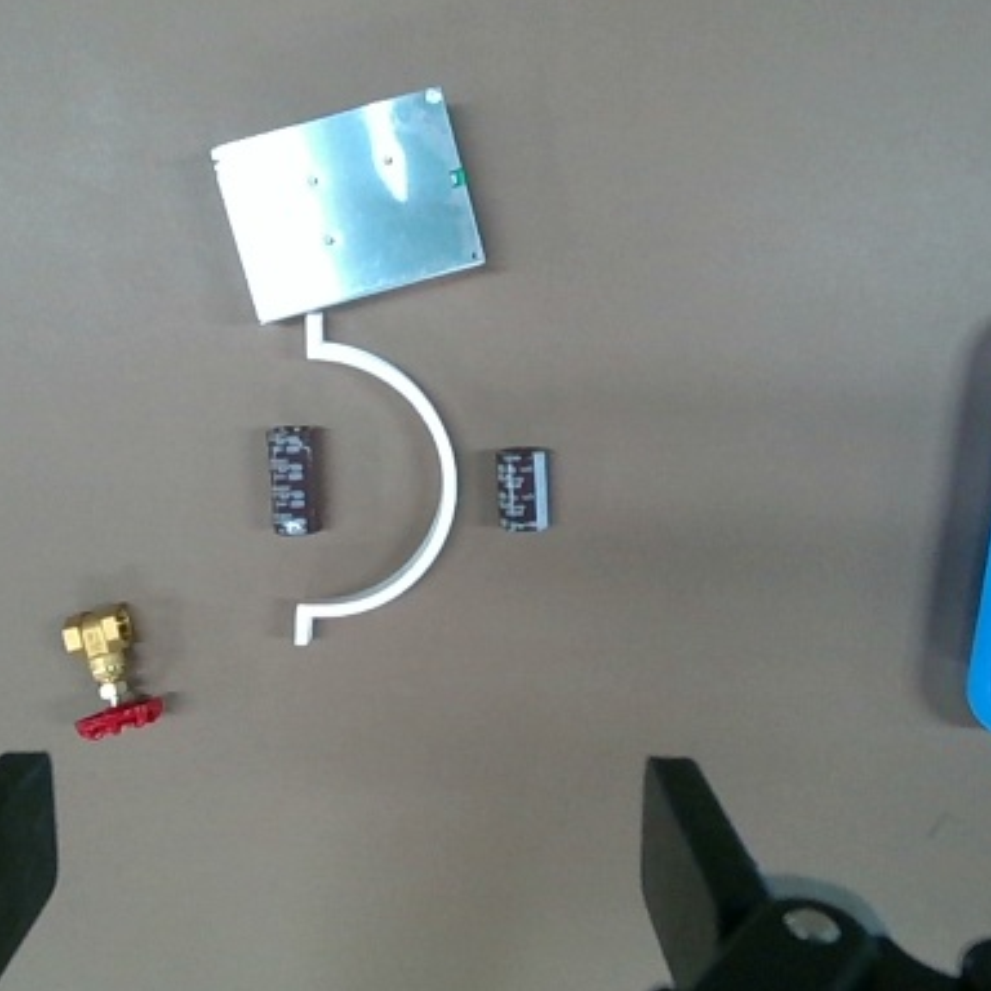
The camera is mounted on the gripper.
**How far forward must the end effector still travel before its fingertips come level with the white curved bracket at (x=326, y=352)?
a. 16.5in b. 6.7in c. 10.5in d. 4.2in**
a

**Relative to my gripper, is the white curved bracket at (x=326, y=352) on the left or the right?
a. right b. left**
b

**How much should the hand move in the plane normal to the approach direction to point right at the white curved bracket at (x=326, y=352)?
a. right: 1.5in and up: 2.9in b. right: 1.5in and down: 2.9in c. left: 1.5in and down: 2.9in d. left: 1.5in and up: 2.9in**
d

